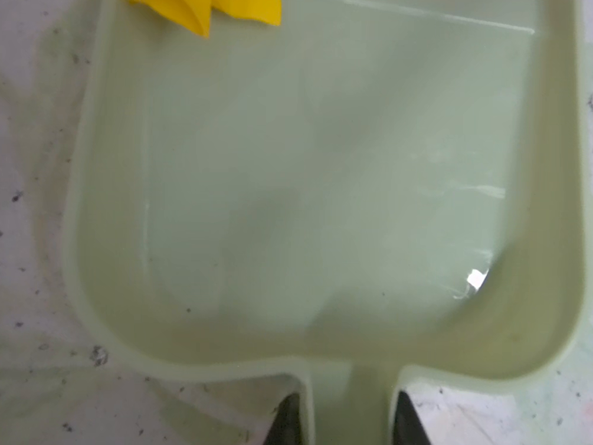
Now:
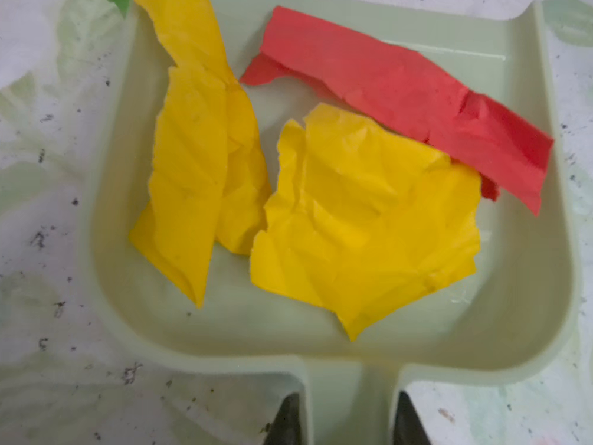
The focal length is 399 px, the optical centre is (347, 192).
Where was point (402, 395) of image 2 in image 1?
on the gripper
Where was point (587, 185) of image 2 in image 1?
out of view
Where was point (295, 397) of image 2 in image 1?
on the gripper
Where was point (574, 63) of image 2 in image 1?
out of view
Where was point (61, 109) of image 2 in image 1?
out of view
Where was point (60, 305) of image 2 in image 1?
out of view
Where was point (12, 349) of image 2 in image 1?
out of view
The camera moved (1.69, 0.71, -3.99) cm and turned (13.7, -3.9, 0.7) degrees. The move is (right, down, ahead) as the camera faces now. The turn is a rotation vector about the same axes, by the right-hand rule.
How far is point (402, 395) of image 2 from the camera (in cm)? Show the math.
In image 1: it moves with the camera, so can't triangulate
Depth ≈ 9.1 cm
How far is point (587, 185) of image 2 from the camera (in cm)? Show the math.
In image 1: out of view, so can't triangulate
Depth ≈ 17.1 cm
